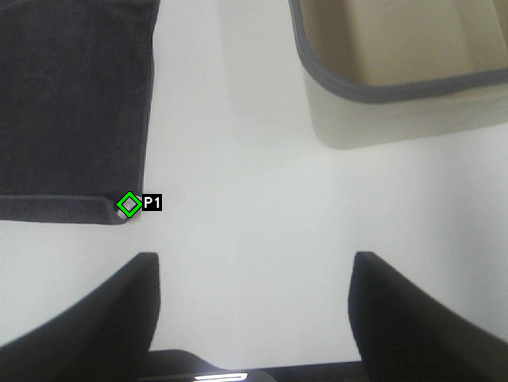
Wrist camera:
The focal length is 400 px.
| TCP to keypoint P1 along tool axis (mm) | 299 |
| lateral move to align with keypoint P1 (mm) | left 130 |
